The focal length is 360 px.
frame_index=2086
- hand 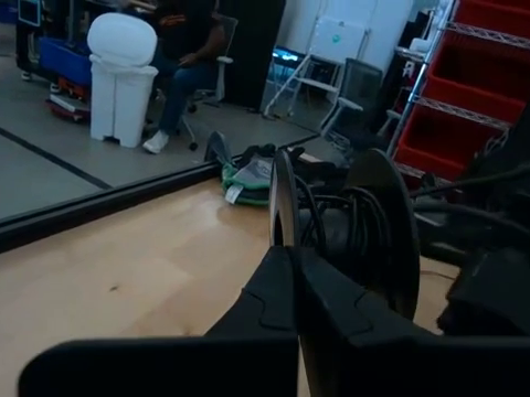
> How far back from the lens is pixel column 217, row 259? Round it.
1 foot
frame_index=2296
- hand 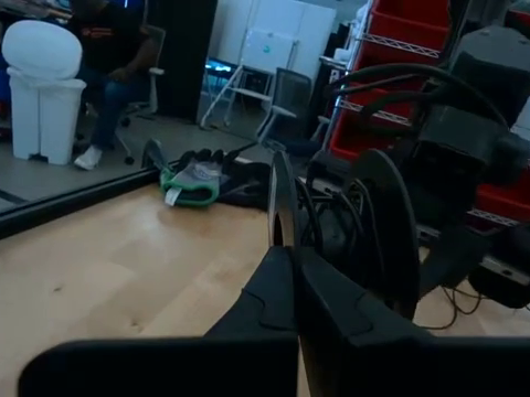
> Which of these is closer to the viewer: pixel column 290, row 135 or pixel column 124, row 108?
Pixel column 124, row 108
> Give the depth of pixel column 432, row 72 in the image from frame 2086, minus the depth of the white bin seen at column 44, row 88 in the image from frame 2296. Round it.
-2 feet
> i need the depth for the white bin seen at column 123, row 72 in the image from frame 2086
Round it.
8 feet
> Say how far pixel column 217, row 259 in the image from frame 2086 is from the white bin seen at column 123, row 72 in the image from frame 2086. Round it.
8 feet
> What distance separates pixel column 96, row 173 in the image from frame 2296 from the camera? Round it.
8 feet
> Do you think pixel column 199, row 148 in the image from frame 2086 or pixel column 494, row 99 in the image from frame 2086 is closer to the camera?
Pixel column 494, row 99 in the image from frame 2086
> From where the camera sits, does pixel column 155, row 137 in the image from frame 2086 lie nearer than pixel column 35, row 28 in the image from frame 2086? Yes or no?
Yes
